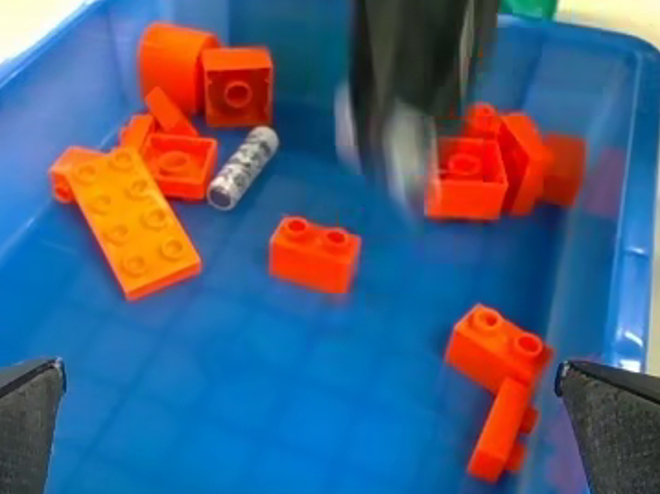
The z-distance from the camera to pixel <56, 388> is 97 millimetres.
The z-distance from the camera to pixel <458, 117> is 191 millimetres.
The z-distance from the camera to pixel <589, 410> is 99 millimetres.
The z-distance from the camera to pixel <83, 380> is 232 millimetres.
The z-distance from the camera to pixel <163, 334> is 248 millimetres.
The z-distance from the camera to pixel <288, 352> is 247 millimetres.
